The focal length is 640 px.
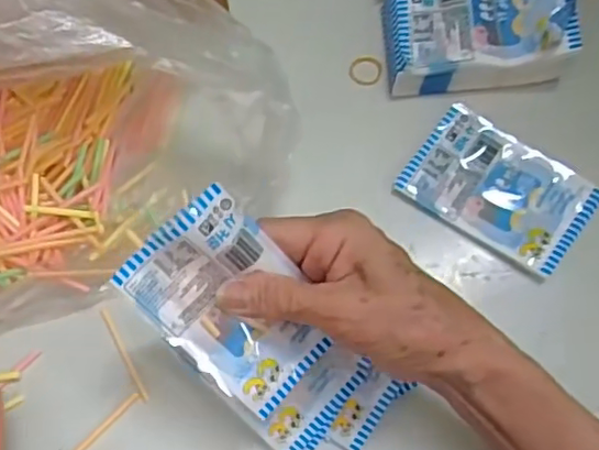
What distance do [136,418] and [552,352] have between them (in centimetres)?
38.2

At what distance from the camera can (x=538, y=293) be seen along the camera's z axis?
0.595 meters

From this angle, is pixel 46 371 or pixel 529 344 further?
pixel 529 344

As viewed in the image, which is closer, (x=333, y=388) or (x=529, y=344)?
(x=333, y=388)

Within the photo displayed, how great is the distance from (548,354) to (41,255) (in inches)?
17.34

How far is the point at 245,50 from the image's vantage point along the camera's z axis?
0.323 m

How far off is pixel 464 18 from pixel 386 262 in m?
0.206

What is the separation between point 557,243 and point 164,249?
242 millimetres

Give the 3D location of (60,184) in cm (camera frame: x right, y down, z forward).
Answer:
(-15.2, -2.5, 39.7)

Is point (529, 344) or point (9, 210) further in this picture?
point (529, 344)

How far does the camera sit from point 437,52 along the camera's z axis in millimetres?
419

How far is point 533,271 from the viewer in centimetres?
39.2

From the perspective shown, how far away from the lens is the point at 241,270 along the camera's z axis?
0.292 metres

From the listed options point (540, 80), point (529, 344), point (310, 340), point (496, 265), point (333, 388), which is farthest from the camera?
point (529, 344)

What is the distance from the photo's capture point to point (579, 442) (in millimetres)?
296

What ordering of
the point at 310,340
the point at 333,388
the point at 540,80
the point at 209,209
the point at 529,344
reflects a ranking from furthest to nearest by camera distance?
1. the point at 529,344
2. the point at 540,80
3. the point at 333,388
4. the point at 310,340
5. the point at 209,209

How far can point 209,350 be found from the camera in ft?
0.969

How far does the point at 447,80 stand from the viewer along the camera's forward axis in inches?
16.76

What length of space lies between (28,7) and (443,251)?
268mm

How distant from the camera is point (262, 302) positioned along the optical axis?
0.285 meters

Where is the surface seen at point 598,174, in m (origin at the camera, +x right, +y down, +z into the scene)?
(0.241, -0.038, 0.558)

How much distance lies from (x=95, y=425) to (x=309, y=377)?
0.438 ft

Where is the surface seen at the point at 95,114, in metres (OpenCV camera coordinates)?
(-0.135, -0.071, 0.420)
